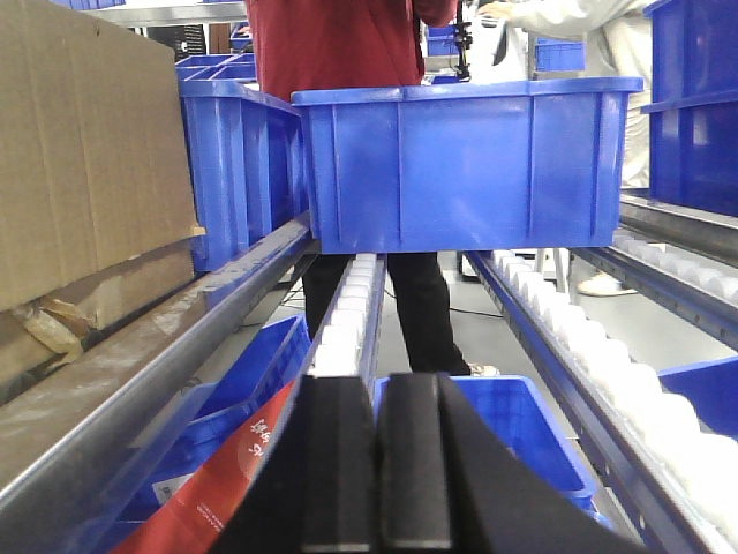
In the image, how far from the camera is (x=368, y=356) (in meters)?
0.403

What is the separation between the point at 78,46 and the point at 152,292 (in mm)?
172

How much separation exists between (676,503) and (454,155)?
0.433 metres

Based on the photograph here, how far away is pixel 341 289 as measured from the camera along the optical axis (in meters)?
0.513

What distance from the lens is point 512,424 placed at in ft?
3.501

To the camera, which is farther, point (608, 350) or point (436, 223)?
point (436, 223)

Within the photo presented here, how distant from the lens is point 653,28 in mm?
906

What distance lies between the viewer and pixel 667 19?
90.0cm

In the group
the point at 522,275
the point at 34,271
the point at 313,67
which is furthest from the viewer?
the point at 313,67

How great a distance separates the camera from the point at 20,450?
197mm

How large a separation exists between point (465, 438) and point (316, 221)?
0.543 metres

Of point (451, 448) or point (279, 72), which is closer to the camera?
point (451, 448)

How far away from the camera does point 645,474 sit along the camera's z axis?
23.8cm

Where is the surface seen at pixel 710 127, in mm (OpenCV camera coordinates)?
(487, -185, 821)

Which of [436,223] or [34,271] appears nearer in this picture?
[34,271]

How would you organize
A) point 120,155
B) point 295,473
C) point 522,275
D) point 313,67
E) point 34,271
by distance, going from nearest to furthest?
1. point 295,473
2. point 34,271
3. point 120,155
4. point 522,275
5. point 313,67

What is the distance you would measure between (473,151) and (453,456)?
539 mm

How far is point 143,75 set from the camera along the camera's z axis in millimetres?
405

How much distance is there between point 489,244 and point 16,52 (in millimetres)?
469

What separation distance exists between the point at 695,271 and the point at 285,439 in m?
0.504

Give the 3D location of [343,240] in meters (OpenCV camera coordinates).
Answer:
(-0.027, -0.019, 0.630)

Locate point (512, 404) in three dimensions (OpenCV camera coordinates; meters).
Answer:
(0.267, 0.272, 1.062)

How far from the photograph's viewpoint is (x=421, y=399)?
0.102m
